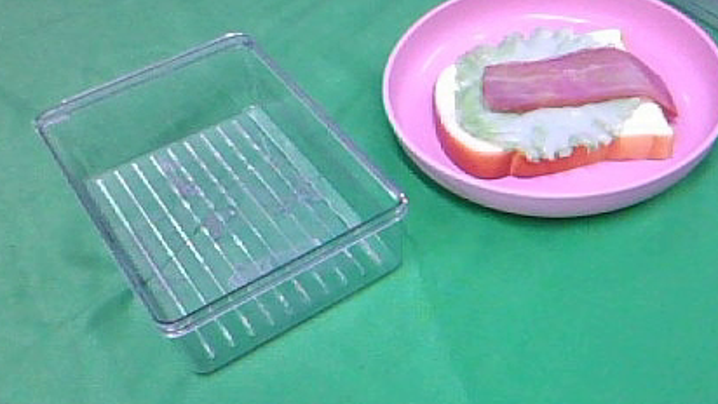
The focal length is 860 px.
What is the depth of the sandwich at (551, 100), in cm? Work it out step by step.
Actual size ~ 14.2 cm
Edge pixels: (434, 116), (665, 85)
Size in pixels = sqrt((665 - 434)**2 + (116 - 85)**2) = 233 px
Depth = focal length * actual size / size in pixels = 860 * 14.2 / 233 = 52.4 cm
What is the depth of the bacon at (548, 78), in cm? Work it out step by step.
Actual size ~ 11.0 cm
Edge pixels: (483, 76), (664, 84)
Size in pixels = sqrt((664 - 483)**2 + (84 - 76)**2) = 181 px
Depth = focal length * actual size / size in pixels = 860 * 11.0 / 181 = 52.3 cm
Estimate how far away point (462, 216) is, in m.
0.494
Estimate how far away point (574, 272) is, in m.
0.465
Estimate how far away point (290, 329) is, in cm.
44.5
